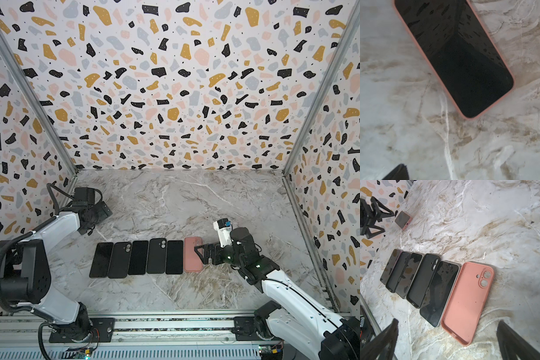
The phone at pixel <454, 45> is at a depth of 0.166 m.
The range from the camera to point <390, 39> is 0.178 m.
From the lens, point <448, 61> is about 0.165 m away.
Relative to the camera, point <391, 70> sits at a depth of 0.176 m.
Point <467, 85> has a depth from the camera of 0.163 m.
